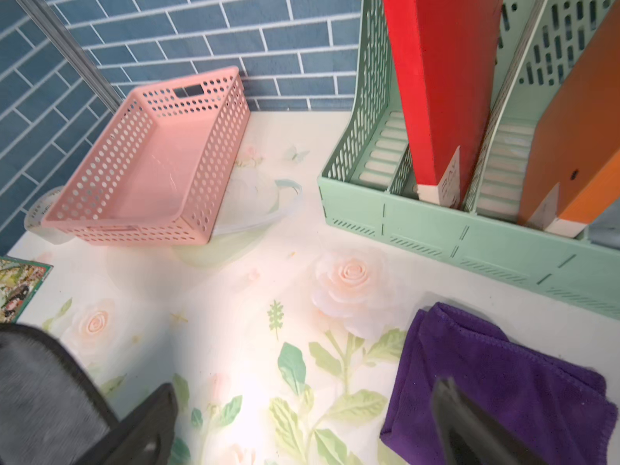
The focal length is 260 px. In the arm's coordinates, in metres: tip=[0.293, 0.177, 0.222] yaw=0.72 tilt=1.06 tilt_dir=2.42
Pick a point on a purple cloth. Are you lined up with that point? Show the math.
Purple cloth: at (543, 395)
Going straight down, the gripper lands at: (345, 414)
Error right in the picture ≈ 0.178 m
Error up in the picture ≈ 0.013 m
Picture right, in the arm's axes = (cos(yaw), sin(yaw)) = (cos(0.72), sin(0.72)) = (0.752, 0.659)
Picture up, in the arm's axes = (-sin(yaw), cos(yaw)) = (-0.659, 0.752)
Move = error right · picture right + error up · picture up = 0.178 · (0.752, 0.659) + 0.013 · (-0.659, 0.752) = (0.125, 0.127) m
Target = tip + move = (0.293, 0.177) + (0.125, 0.127) = (0.418, 0.304) m
Length of the move = √(0.125² + 0.127²) = 0.178 m
Lined up (within 0.02 m)? 0.178 ≥ 0.02, so no
